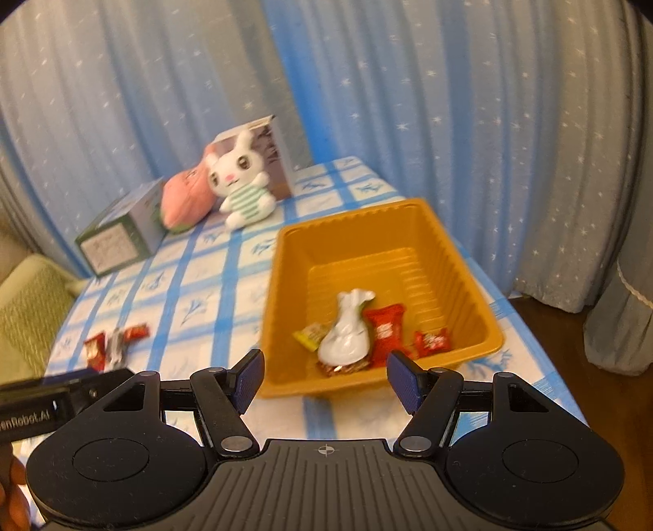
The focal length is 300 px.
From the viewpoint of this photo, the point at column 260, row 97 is 687 millimetres away.
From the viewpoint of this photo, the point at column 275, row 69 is 659 millimetres away.
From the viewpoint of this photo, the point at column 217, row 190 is 595 millimetres away.
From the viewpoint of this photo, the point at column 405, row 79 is 656 millimetres away.
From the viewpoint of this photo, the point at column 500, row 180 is 817 millimetres away.
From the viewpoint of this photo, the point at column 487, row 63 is 594 millimetres away.
